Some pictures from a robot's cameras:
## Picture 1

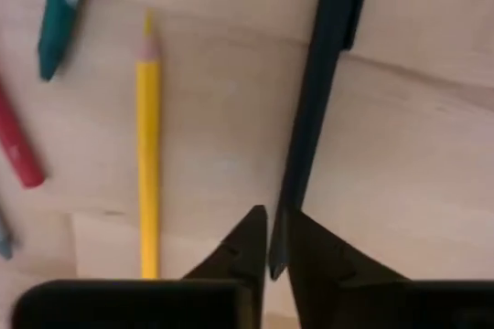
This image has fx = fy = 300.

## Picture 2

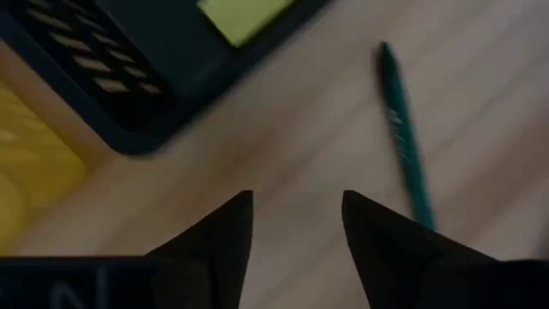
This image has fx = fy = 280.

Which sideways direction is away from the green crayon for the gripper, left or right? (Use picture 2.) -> Left.
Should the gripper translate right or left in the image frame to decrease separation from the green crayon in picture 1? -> Left.
